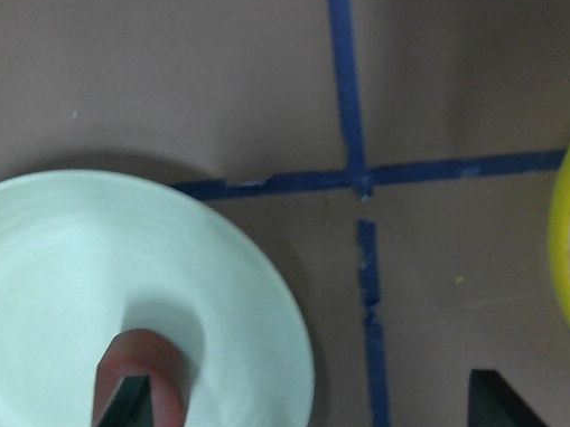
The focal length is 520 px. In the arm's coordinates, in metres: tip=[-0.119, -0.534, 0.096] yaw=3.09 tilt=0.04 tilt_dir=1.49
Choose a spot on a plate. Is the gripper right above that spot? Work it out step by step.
Plate: at (50, 263)
Going straight down, the gripper lands at: (295, 304)
Gap right in the image ~ -0.117 m
Gap up in the image ~ 0.015 m
Image right, in the arm's axes = (cos(yaw), sin(yaw)) = (cos(3.09), sin(3.09)) = (-0.999, 0.052)
Image up, in the arm's axes = (-sin(yaw), cos(yaw)) = (-0.052, -0.999)
Move = gap right * image right + gap up * image up = -0.117 * (-0.999, 0.052) + 0.015 * (-0.052, -0.999) = (0.116, -0.021) m
Target = tip + move = (-0.119, -0.534) + (0.116, -0.021) = (-0.003, -0.555) m
Distance to move = sqrt(0.116**2 + (-0.021)**2) = 0.118 m
Lined up (within 0.02 m)? 0.118 >= 0.02, so no
